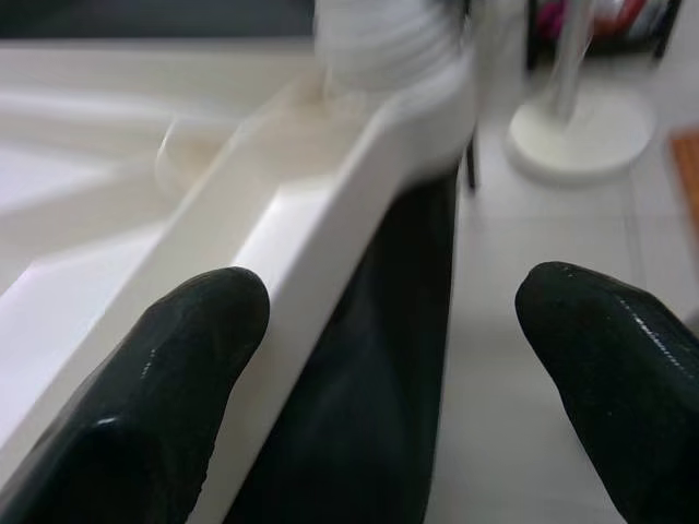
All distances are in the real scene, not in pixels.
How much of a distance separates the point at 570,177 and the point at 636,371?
0.934 m

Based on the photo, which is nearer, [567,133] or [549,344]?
[549,344]

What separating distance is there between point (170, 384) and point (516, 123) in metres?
1.030

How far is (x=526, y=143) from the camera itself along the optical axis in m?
0.929

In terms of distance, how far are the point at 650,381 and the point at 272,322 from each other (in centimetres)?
7.6

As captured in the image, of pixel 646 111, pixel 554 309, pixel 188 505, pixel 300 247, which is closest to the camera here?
pixel 188 505

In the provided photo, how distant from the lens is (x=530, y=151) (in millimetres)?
919

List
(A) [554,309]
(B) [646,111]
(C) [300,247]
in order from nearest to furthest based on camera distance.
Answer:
(A) [554,309]
(C) [300,247]
(B) [646,111]

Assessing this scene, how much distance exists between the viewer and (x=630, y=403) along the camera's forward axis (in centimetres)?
6.5

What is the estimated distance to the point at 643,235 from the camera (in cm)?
81.6

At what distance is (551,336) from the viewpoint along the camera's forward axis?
0.285ft

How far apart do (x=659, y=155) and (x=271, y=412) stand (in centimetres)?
101.6

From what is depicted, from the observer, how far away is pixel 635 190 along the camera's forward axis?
852 mm

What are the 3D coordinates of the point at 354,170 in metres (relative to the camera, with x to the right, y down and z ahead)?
(0.000, -0.026, 0.133)

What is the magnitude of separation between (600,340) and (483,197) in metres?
0.887

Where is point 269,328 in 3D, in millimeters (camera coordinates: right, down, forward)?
(-20, 17, 105)

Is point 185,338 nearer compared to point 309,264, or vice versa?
point 185,338

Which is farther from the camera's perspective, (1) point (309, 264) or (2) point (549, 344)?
(1) point (309, 264)

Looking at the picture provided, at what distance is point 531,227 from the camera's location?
86.0cm

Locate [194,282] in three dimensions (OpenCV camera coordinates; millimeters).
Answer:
(-29, 4, 82)

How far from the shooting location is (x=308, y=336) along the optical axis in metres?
0.119

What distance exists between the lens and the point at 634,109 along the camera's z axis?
0.908m
